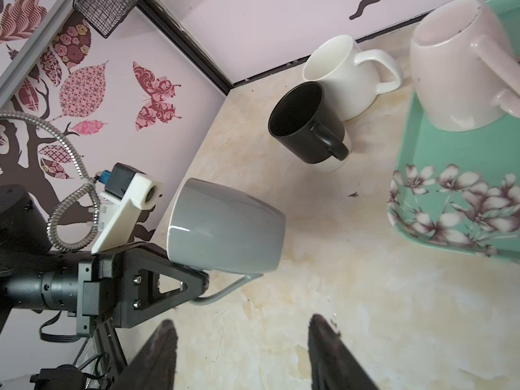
- which way must the white mug at pixel column 339, row 66 travel sideways to end up centred in the photo?
- Left
- Regarding the picture, is the grey mug at pixel column 226, row 230 down or up from the white mug at pixel column 339, row 66?
- Down
- Quick one: is the grey mug at pixel column 226, row 230 closer to the lens than the white mug at pixel column 339, row 66, or farther?
- Closer
- The white mug at pixel column 339, row 66: which way does the teal tray at pixel column 509, row 189 have to move to get there, right or left?
- Left
- To reach where the white mug at pixel column 339, row 66 sits, must the teal tray at pixel column 509, row 189 move closer to the camera or farther from the camera?
- Farther
- Moving the grey mug at pixel column 226, row 230 toward the white mug at pixel column 339, row 66: is that a move to the left or to the right in this view?
- Right
- In the photo, compared with the teal tray at pixel column 509, row 189, is the white mug at pixel column 339, row 66 down or up?
- Up
